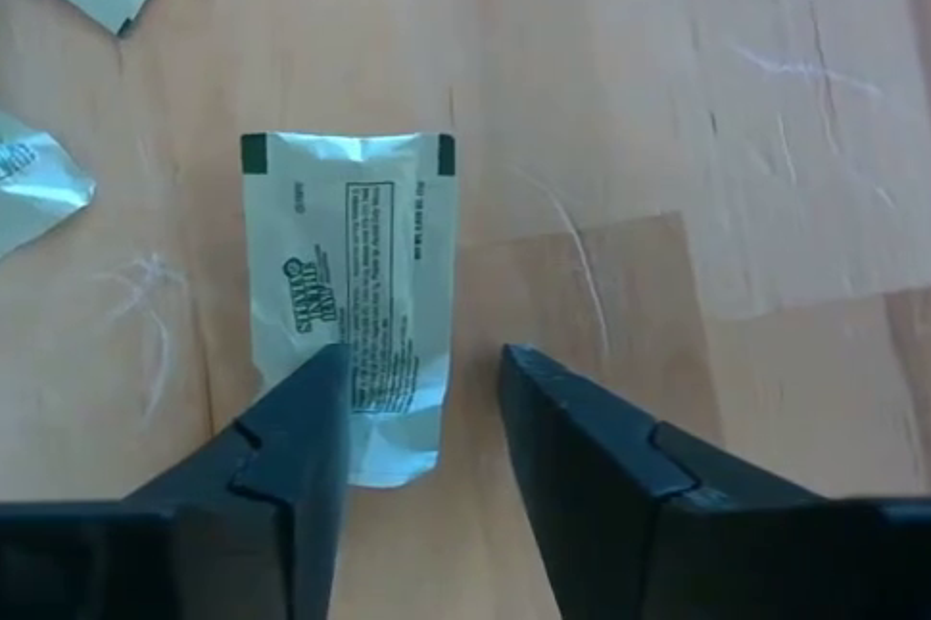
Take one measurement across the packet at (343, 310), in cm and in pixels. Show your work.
Actual size ≈ 3.4 cm
Opposite edges: (252, 310), (452, 310)
Size in the image = 452 − 252 = 200 px
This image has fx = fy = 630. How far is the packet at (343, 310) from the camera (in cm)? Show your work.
Depth = focal length × actual size / size in the image = 630 × 3.4 / 200 = 10.7 cm
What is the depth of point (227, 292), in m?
0.11
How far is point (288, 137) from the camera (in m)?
0.10
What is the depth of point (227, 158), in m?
0.11
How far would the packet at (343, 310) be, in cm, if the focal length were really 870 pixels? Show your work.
Depth = focal length × actual size / size in the image = 870 × 3.4 / 200 = 14.8 cm
